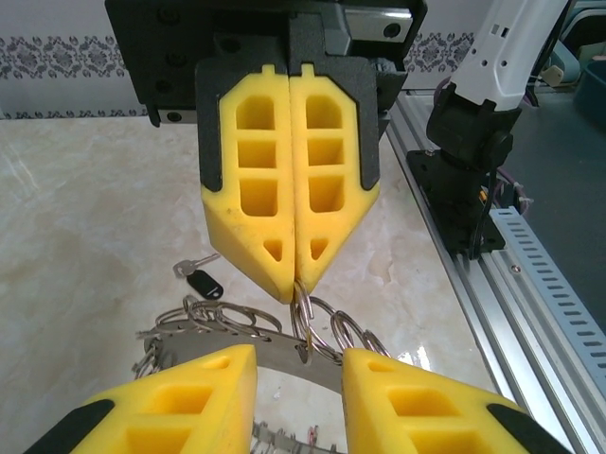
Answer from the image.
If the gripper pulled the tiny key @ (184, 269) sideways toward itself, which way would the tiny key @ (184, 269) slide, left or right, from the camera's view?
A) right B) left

A

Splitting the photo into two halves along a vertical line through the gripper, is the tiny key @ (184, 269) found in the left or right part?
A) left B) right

A

